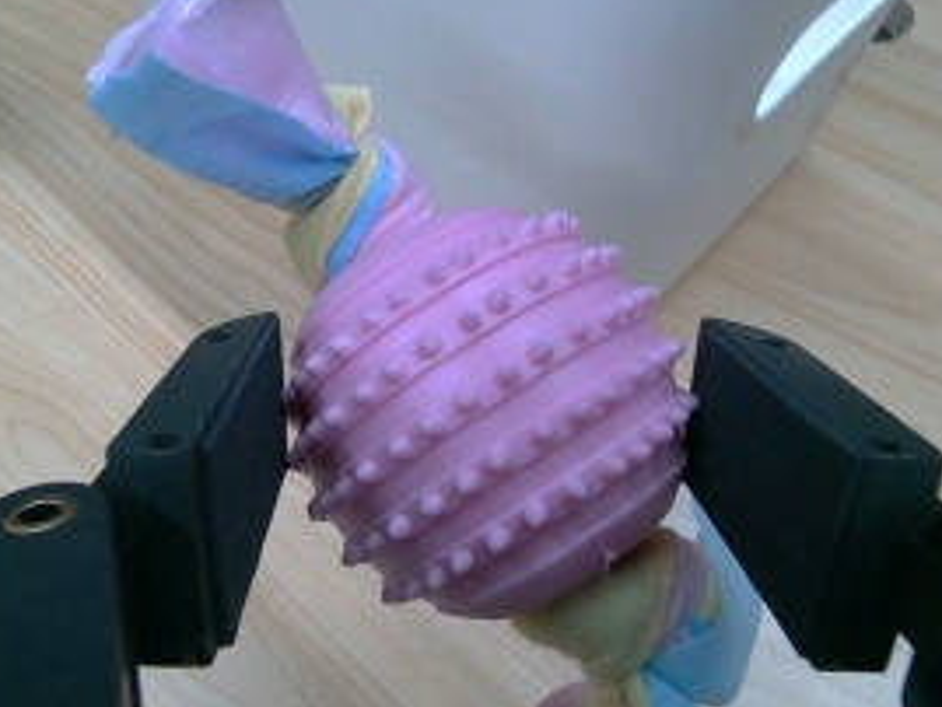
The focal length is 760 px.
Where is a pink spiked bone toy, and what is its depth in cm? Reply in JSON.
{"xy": [492, 407], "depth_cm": 7.5}
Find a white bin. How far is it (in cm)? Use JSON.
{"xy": [604, 64], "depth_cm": 15.2}
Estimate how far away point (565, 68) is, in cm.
15.7
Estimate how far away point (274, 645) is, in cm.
21.4
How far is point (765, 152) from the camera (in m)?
0.232
